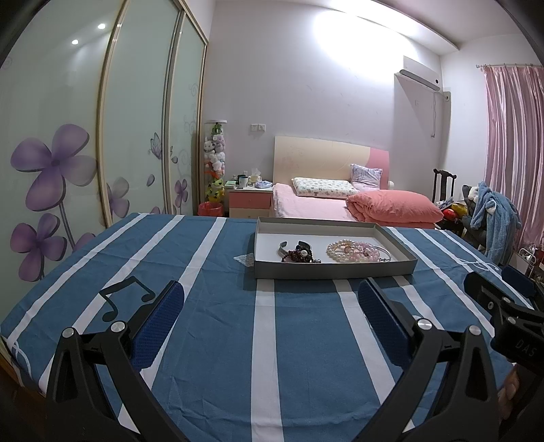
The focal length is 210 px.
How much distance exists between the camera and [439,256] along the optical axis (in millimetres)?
429

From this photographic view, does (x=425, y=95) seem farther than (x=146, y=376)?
Yes

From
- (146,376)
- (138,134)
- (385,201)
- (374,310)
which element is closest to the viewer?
(374,310)

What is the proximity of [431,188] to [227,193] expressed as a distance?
3.031m

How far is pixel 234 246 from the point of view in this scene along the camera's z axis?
45.0 cm

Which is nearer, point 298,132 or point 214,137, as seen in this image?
point 214,137

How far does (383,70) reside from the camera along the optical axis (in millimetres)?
1985

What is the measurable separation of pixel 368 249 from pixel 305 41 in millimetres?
2706

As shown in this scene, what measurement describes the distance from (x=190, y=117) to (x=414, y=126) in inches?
115.38

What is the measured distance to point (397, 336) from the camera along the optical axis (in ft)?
0.205

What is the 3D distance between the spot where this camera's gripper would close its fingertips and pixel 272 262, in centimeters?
20.5

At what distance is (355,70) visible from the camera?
2.011 m

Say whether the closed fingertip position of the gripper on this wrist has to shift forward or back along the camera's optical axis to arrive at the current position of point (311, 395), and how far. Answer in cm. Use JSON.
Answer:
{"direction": "forward", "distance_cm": 2.4}

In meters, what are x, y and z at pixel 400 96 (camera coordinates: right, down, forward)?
(1.779, -1.726, 2.115)

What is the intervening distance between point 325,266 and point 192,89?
2.259 metres

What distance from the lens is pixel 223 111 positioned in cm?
217.7

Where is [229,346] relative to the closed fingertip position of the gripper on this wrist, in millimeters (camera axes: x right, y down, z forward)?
(-49, 113, 82)

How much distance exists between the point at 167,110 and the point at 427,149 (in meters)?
3.347

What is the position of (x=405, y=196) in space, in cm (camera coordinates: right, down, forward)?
(105.0, -19.1, 139.3)

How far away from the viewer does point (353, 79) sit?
2059 millimetres

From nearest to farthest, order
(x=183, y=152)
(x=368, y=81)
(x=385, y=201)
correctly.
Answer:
(x=385, y=201) → (x=183, y=152) → (x=368, y=81)

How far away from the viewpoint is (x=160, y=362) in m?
0.171

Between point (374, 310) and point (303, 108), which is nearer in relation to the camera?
point (374, 310)

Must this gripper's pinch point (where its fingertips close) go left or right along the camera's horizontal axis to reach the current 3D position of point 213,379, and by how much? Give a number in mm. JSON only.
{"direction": "left", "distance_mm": 61}

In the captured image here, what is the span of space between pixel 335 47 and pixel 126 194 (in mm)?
2780

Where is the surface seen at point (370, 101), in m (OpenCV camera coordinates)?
(1.276, -1.529, 2.162)

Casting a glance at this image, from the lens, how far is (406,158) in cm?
242.2
